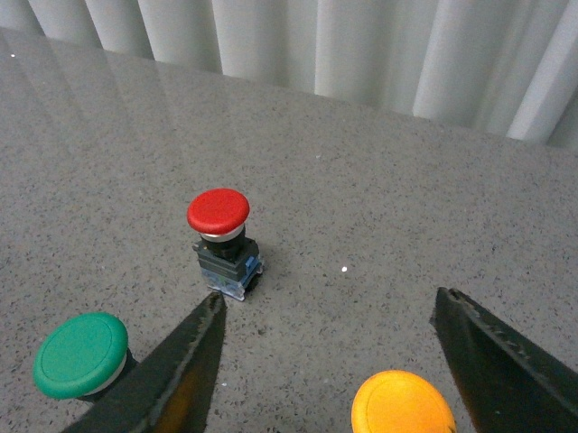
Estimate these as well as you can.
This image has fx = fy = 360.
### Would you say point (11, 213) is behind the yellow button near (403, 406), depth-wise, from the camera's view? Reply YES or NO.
YES

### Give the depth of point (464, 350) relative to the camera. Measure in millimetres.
85 millimetres

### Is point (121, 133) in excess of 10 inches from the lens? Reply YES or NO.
YES

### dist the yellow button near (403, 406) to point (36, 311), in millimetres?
261 millimetres

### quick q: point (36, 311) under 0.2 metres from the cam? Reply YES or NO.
NO

